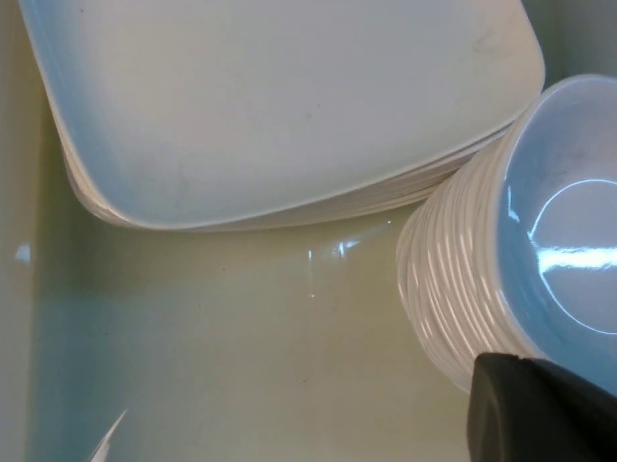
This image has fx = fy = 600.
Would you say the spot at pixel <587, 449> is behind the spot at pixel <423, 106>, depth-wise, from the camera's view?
nope
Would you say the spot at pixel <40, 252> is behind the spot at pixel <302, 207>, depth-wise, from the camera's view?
yep
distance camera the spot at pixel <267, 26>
0.309 metres
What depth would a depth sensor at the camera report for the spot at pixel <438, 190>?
0.311 metres
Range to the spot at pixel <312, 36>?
0.310 metres
